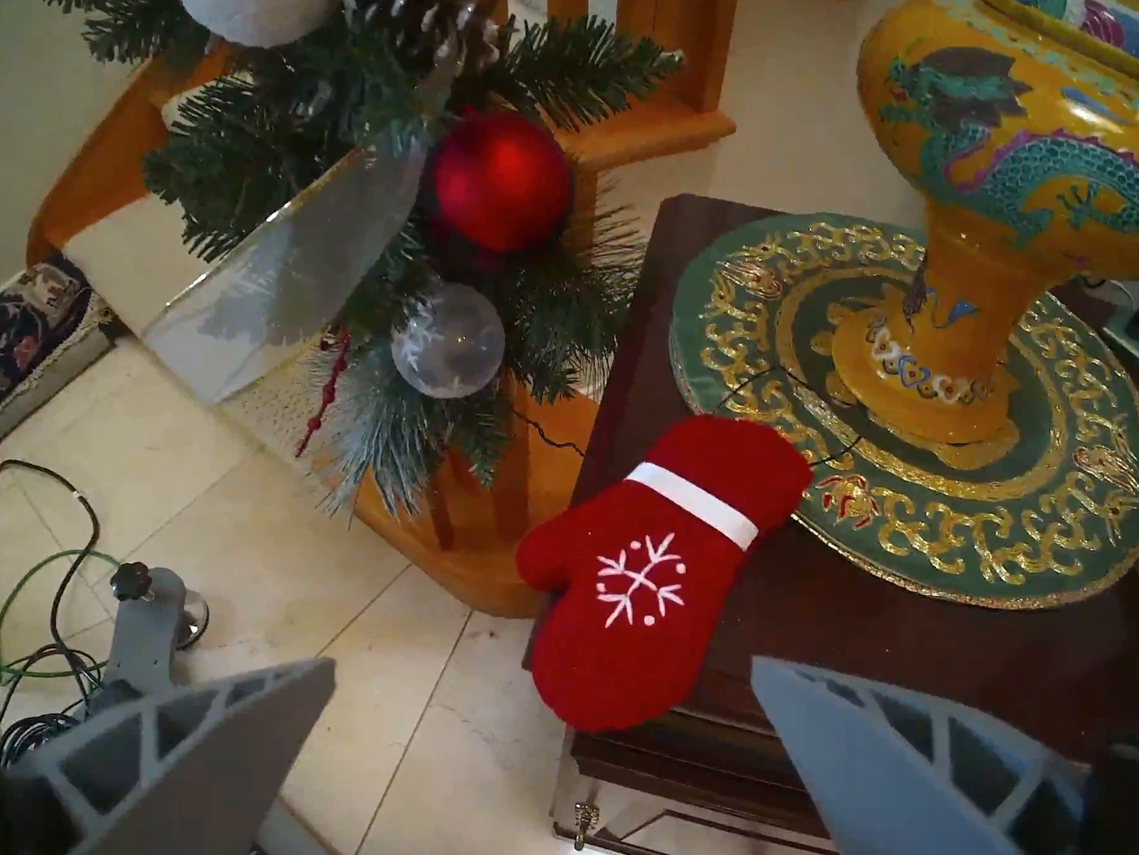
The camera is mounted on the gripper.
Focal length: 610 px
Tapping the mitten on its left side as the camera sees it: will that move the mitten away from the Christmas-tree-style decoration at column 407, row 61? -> yes
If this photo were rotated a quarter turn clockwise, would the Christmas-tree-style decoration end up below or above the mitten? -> above
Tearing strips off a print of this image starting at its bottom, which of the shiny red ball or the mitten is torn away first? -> the mitten
